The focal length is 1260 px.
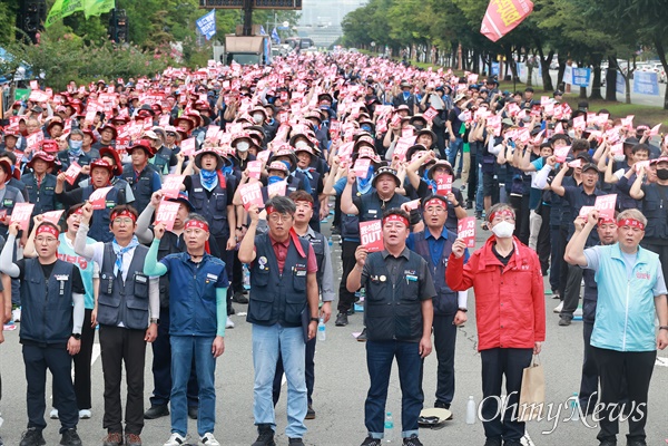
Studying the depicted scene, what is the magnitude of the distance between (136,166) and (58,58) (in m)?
23.0

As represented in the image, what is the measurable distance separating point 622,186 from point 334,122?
9.66 metres

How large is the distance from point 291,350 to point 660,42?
3414 cm

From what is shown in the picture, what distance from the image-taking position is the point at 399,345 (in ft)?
29.2

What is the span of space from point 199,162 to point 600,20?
1174 inches

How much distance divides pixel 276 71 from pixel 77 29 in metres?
11.1

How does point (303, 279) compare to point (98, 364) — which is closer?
point (303, 279)

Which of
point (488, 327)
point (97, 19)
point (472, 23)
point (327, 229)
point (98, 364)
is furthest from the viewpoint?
point (472, 23)

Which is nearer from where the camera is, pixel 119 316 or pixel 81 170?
pixel 119 316

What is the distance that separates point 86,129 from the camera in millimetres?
16875

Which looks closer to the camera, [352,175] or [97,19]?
[352,175]

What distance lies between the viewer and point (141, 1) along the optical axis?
64.3 meters

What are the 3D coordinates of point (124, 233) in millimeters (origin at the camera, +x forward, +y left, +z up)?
(9242, 1543, -78)

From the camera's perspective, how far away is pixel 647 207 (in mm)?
12766

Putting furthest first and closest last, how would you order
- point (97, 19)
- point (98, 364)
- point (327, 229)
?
point (97, 19) > point (327, 229) > point (98, 364)

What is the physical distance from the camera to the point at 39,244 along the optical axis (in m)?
9.05

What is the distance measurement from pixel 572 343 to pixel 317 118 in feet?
32.1

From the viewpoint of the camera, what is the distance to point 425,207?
32.5 feet

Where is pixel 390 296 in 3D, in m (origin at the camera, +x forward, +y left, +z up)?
(8.87, -0.40, -0.51)

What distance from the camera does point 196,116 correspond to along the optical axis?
20.2 meters

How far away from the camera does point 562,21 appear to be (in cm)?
4844

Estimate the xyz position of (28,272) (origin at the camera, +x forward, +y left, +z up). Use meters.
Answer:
(9.11, 2.21, -0.36)

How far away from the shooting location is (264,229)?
10.3 m
